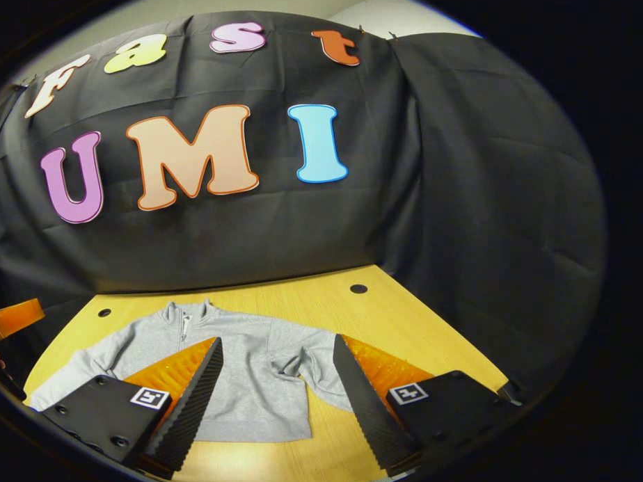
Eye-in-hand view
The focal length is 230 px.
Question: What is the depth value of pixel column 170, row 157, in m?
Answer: Approximately 0.473 metres

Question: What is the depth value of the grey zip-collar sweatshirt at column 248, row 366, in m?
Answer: Approximately 0.342 metres

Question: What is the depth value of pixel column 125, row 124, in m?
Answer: Approximately 0.371 metres

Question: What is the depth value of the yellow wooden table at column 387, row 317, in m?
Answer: Approximately 0.543 metres

